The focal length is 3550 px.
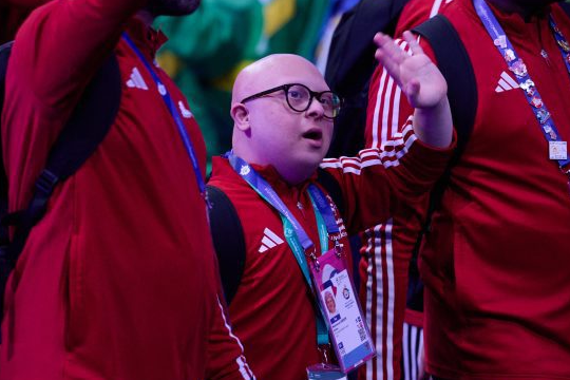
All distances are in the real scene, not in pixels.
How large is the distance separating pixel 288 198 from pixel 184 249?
130 cm

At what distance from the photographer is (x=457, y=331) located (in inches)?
313

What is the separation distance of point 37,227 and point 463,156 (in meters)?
1.56

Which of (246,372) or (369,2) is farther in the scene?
(369,2)

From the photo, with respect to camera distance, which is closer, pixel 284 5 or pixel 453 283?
pixel 453 283

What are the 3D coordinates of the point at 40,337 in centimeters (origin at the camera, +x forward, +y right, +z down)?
(654, -45, 27)

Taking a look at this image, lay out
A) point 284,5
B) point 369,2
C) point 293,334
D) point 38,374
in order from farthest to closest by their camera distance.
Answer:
1. point 284,5
2. point 369,2
3. point 293,334
4. point 38,374

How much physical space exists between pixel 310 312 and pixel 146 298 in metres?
1.31

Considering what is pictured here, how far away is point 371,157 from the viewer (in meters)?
8.12

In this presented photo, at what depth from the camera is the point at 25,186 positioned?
6574 mm

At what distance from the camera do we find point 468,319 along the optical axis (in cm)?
788

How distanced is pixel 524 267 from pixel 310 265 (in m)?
0.47

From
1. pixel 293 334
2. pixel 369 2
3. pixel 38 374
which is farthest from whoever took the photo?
pixel 369 2

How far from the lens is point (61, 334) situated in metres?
6.49

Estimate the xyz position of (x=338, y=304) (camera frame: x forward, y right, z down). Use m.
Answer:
(7.86, 0.12, 0.25)

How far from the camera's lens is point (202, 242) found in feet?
22.1

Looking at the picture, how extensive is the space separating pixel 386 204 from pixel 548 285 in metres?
0.44

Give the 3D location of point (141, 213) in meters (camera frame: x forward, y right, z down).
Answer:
(6.54, -0.26, 0.04)

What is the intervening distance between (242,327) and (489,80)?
0.77 m

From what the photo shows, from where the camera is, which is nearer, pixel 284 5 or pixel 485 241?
pixel 485 241

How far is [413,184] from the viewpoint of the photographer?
7.86 meters

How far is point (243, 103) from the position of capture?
320 inches

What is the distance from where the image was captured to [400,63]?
747 cm
